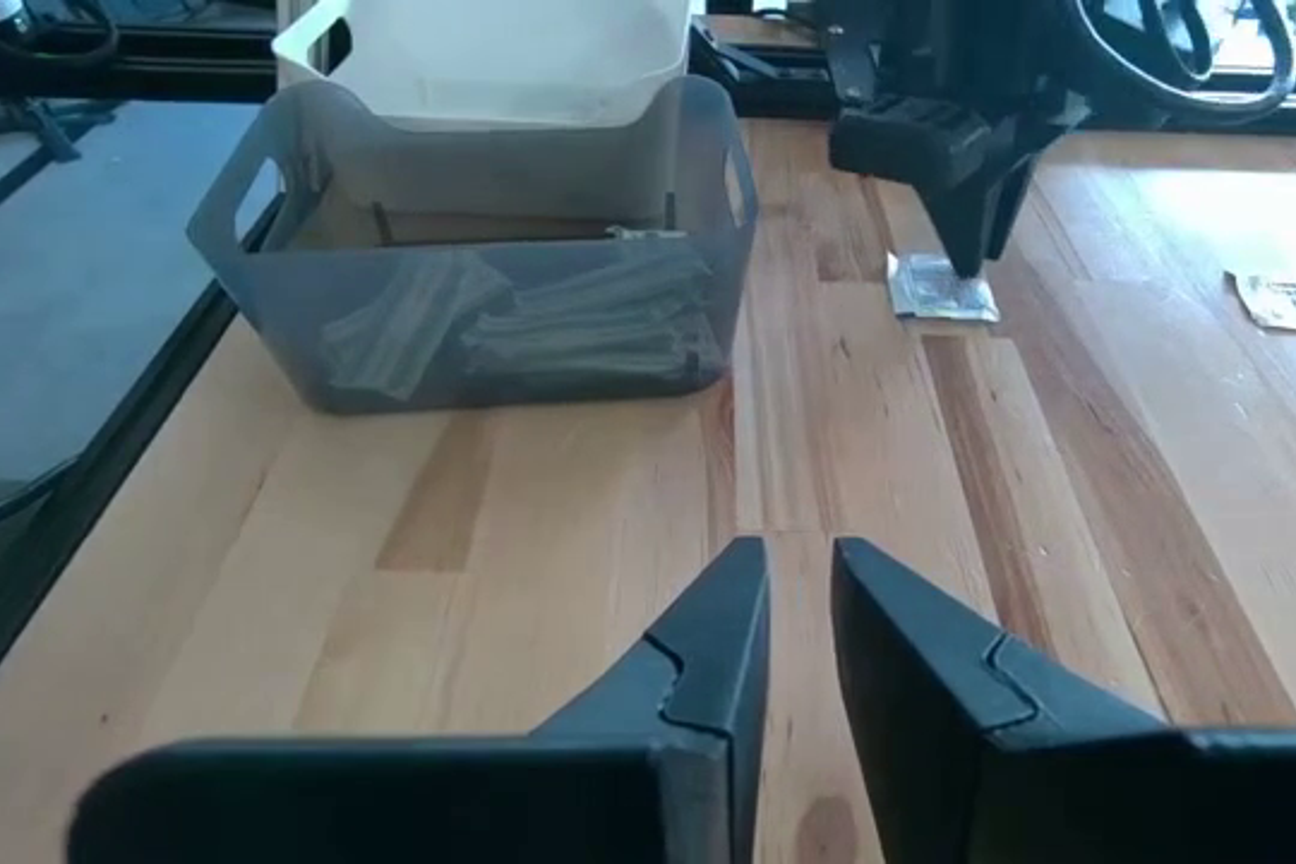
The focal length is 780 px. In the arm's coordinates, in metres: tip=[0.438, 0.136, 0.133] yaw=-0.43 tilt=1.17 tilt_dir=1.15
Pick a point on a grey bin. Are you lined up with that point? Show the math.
Grey bin: at (493, 267)
Where the gripper would land, going straight down: below the picture
Gap right in the picture ≈ -0.096 m
Gap up in the picture ≈ 0.168 m
Picture right, in the arm's axes = (cos(yaw), sin(yaw)) = (cos(-0.43), sin(-0.43)) = (0.909, -0.417)
Picture up, in the arm's axes = (-sin(yaw), cos(yaw)) = (0.417, 0.909)
Move = gap right × picture right + gap up × picture up = -0.096 × (0.909, -0.417) + 0.168 × (0.417, 0.909) = (-0.017, 0.193) m
Goal = tip + move = (0.438, 0.136) + (-0.017, 0.193) = (0.421, 0.329) m
Length of the move = √((-0.017)² + 0.193²) = 0.194 m
Lined up (within 0.02 m)? 0.194 ≥ 0.02, so no
